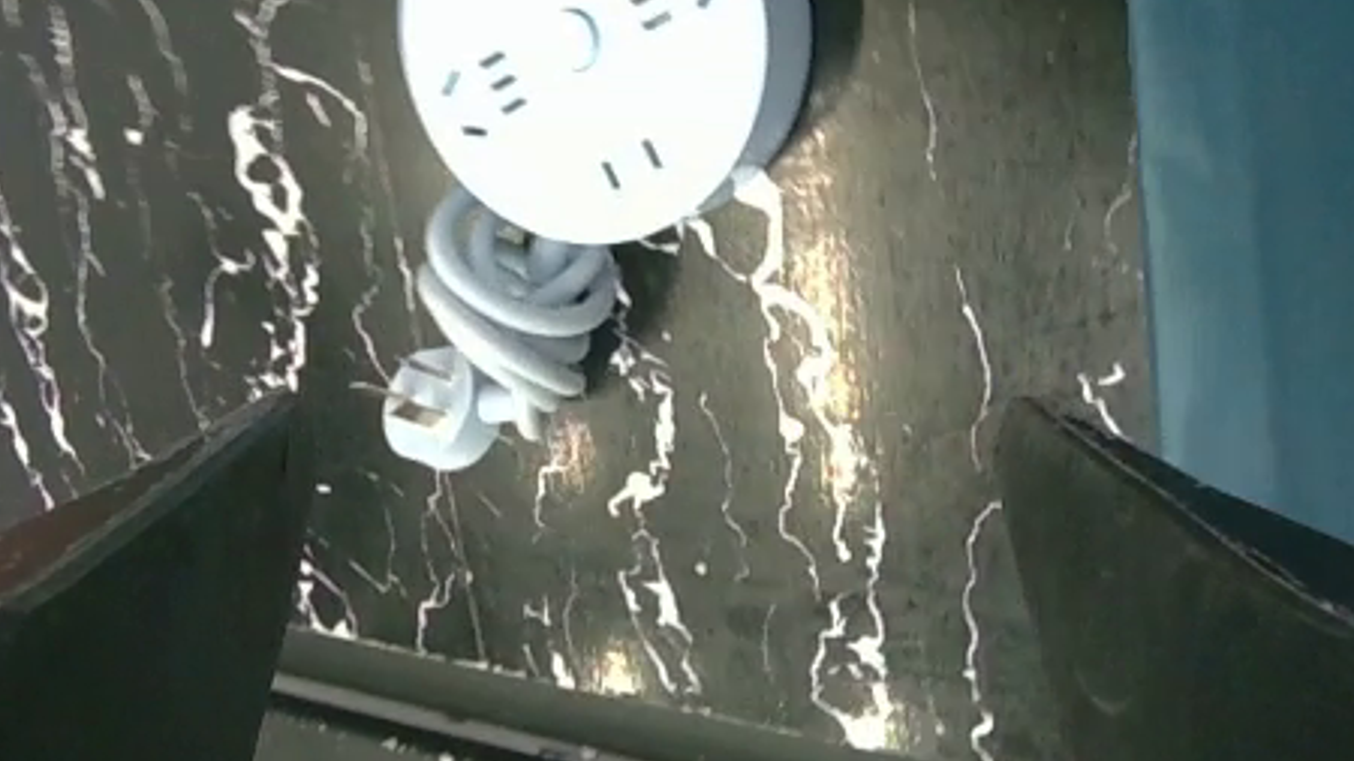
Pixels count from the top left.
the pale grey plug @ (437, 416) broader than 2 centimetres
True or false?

true

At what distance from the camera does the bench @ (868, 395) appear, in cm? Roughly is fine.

31

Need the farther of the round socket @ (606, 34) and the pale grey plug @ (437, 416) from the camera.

pale grey plug

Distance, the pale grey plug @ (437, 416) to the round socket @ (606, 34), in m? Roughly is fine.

0.13

